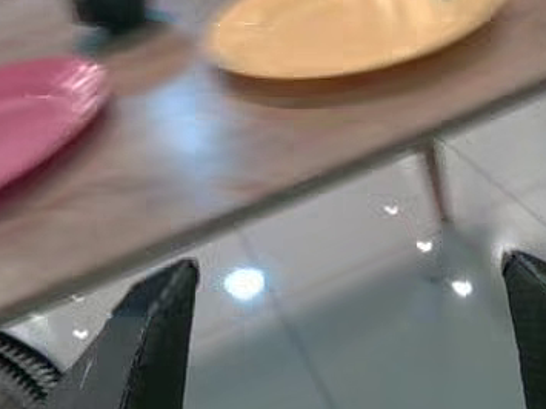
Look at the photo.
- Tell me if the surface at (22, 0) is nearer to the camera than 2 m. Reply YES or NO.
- YES
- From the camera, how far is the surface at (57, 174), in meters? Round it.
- Estimated at 0.39 m.
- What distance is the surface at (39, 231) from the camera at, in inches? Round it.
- That's 14 in.
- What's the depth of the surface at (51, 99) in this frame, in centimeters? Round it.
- I'd estimate 46 cm.
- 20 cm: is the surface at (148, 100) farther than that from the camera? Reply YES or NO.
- YES
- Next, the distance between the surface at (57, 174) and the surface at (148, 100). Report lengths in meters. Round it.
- About 0.09 m, straight-line.
